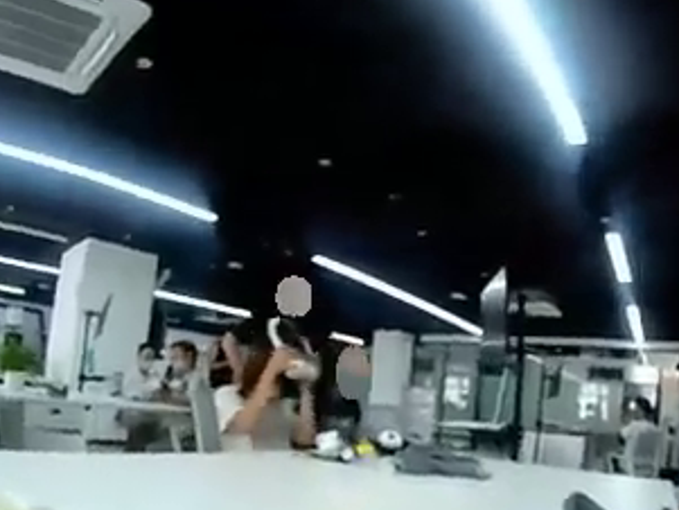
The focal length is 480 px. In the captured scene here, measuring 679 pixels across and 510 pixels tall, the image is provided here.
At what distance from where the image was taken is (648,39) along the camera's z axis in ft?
5.975

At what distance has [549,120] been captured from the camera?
266.0 cm

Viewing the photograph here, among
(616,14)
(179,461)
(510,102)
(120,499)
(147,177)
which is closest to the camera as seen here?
(120,499)

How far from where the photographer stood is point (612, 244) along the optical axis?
12.572ft

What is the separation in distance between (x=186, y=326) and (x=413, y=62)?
4263 mm

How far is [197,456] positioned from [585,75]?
99.10 inches

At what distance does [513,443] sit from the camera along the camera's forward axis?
1.834m

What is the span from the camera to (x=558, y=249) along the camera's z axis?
4.227 m

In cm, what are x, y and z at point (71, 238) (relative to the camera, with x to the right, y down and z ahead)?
(-314.0, -36.7, 504.2)

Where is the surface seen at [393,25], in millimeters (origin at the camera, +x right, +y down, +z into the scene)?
(257, -1170, 2199)

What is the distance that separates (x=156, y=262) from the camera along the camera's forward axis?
5.421m

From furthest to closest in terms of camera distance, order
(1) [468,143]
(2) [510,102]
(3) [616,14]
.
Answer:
(1) [468,143], (2) [510,102], (3) [616,14]

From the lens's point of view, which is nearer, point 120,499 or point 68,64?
point 120,499

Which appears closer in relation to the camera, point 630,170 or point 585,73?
point 585,73

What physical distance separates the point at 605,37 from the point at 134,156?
126.54 inches

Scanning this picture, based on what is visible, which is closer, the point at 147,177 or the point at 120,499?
the point at 120,499

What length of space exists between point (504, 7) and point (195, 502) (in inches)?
81.05

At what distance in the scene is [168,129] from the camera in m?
3.136

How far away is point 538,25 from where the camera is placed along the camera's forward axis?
1917 millimetres

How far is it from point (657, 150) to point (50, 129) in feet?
13.550

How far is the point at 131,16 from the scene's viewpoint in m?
1.845

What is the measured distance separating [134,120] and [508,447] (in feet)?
9.863

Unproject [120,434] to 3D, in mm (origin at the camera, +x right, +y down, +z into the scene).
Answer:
(-1760, 1334, 3310)
